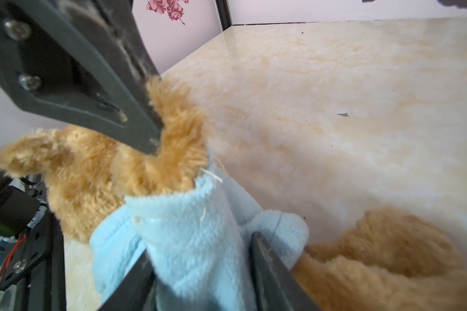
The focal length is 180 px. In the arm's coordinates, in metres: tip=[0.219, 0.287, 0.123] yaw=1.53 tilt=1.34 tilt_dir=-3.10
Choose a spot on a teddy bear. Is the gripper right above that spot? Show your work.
Teddy bear: at (98, 171)
Spot straight below the gripper: (204, 243)
Gap right in the picture ≈ -0.068 m
Gap up in the picture ≈ 0.044 m
Picture right, in the arm's axes = (cos(yaw), sin(yaw)) = (cos(1.53), sin(1.53)) = (0.041, 0.999)
Picture up, in the arm's axes = (-sin(yaw), cos(yaw)) = (-0.999, 0.041)
Move = gap right × picture right + gap up × picture up = -0.068 × (0.041, 0.999) + 0.044 × (-0.999, 0.041) = (-0.047, -0.066) m
Goal = tip + move = (0.219, 0.287) + (-0.047, -0.066) = (0.172, 0.221) m
Length of the move = √((-0.047)² + (-0.066)²) = 0.081 m
Lined up (within 0.02 m)? 0.081 ≥ 0.02, so no
